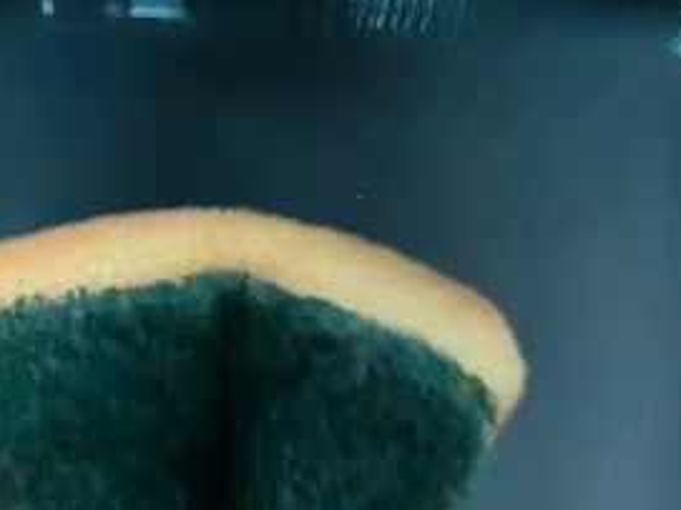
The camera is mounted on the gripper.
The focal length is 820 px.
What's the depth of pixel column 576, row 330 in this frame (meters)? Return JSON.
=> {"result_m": 0.20}
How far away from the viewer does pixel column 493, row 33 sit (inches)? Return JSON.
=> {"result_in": 8}
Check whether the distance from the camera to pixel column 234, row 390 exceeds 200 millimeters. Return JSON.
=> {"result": false}
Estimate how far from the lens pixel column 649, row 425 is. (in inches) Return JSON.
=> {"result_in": 8}
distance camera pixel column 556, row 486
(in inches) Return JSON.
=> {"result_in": 8}
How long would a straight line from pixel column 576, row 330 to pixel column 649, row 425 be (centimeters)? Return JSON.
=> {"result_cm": 3}
